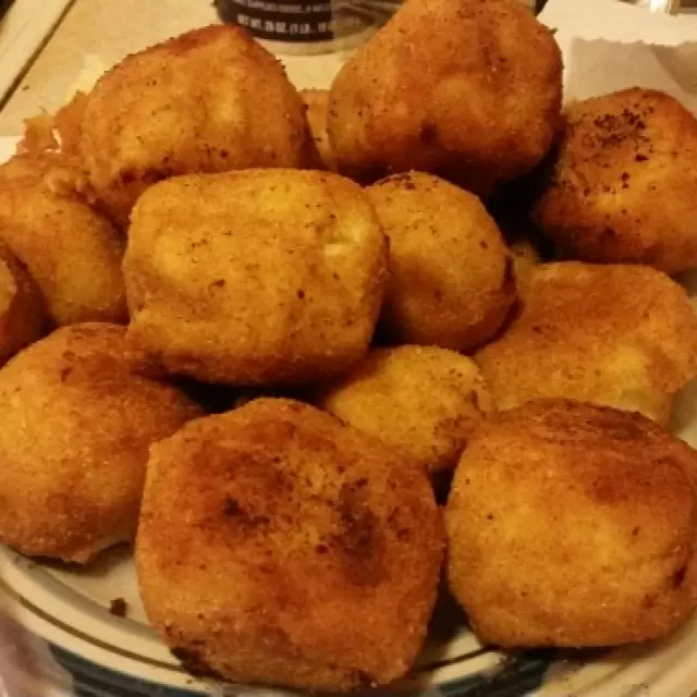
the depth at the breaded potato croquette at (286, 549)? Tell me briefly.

Roughly 34.4 centimetres.

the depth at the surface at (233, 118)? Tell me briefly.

Roughly 40.4 centimetres.

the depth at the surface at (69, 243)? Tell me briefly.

Roughly 42.0 centimetres.

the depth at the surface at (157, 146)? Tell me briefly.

Roughly 39.8 centimetres.

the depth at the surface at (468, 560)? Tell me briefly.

Roughly 36.0 centimetres.

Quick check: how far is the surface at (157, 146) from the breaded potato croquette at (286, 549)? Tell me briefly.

Looks like 10.9 centimetres.

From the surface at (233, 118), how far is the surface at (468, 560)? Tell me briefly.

12.1 centimetres

